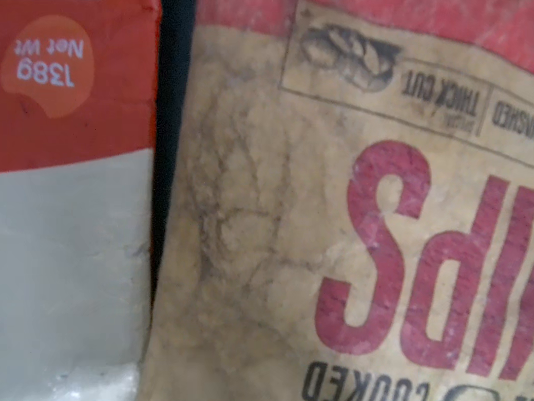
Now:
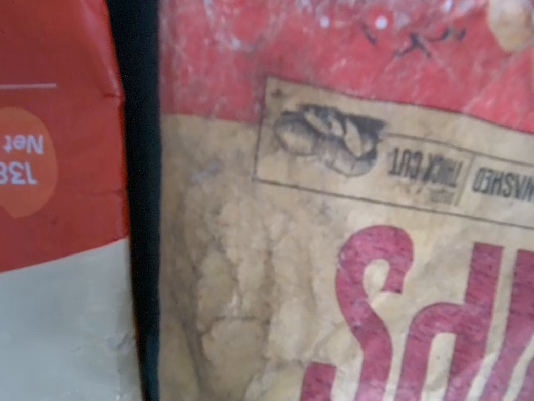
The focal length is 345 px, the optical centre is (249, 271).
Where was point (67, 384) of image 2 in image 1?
[82, 288]
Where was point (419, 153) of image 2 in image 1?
[431, 77]
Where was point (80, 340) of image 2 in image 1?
[99, 245]
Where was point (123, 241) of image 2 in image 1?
[148, 152]
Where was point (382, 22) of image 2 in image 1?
out of view
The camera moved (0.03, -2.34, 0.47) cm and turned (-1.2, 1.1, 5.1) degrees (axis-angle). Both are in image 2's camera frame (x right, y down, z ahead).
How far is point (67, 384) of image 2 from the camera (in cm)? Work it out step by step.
Same point in image 1: (82, 288)
Lens distortion: small, but non-square pixels can throw off triangulation
Estimated depth ≈ 10.1 cm
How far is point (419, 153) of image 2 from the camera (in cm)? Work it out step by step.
Same point in image 1: (431, 77)
Lens distortion: small, but non-square pixels can throw off triangulation
Estimated depth ≈ 8.0 cm
